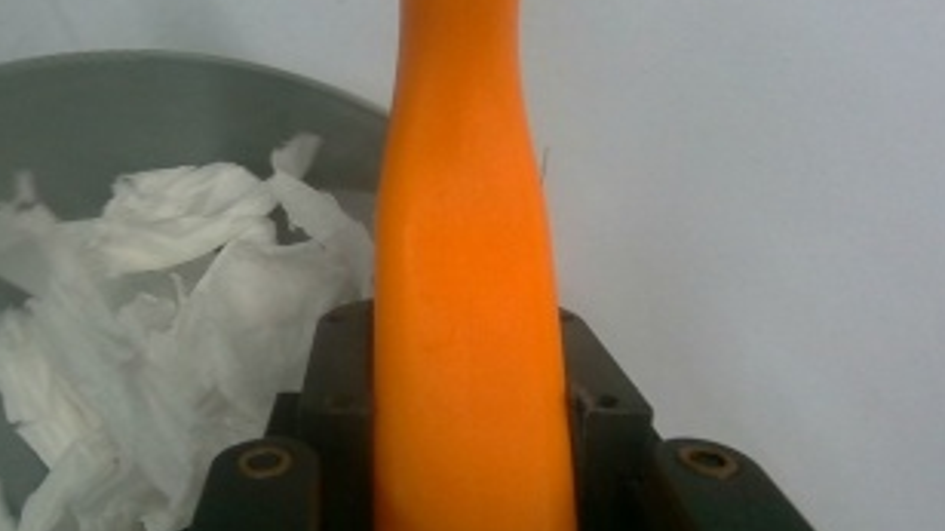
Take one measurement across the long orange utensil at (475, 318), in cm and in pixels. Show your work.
Actual size ≈ 2.3 cm
Edges: (374, 320), (559, 318)
Apparent size = √((559 - 374)² + (320 - 318)²) = 185 px
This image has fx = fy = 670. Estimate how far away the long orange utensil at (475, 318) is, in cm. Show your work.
Depth = focal length × actual size / apparent size = 670 × 2.3 / 185 = 8.3 cm
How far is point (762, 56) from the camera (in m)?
0.187
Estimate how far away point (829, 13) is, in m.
0.193
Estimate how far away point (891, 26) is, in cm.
19.1
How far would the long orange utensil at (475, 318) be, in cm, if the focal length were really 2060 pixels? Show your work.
Depth = focal length × actual size / apparent size = 2060 × 2.3 / 185 = 25.6 cm
